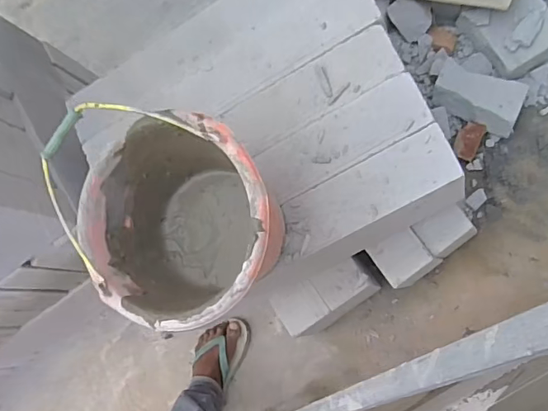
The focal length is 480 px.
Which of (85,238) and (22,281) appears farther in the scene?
(22,281)

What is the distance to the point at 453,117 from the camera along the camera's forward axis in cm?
108.0

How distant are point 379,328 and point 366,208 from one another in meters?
0.444

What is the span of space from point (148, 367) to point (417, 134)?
902 millimetres

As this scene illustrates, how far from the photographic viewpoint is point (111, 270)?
0.704 m

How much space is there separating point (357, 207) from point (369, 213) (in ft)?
0.070

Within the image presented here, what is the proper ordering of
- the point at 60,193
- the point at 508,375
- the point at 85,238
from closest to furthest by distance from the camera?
the point at 85,238 < the point at 508,375 < the point at 60,193

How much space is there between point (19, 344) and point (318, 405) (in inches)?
37.14

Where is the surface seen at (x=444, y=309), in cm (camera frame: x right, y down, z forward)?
(39.2, 23.9, 103.8)

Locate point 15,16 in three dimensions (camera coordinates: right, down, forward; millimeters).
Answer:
(-723, -526, 1573)

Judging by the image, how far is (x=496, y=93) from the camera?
1.033 m

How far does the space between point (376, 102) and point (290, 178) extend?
0.185m

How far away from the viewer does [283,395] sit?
1.125m

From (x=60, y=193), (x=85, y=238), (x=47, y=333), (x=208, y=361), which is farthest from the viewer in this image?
(x=47, y=333)

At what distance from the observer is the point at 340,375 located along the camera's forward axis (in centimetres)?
111.0

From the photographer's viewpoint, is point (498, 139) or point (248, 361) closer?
point (498, 139)

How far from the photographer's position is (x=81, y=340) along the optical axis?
4.352 feet

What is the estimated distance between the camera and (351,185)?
0.770 metres

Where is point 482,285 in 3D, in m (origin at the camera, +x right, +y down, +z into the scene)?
(0.474, 0.180, 1.021)

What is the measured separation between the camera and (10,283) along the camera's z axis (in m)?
0.995

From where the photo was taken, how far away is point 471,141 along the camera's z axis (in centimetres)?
106.0

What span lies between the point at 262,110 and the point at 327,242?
250mm

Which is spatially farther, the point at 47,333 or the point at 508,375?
the point at 47,333
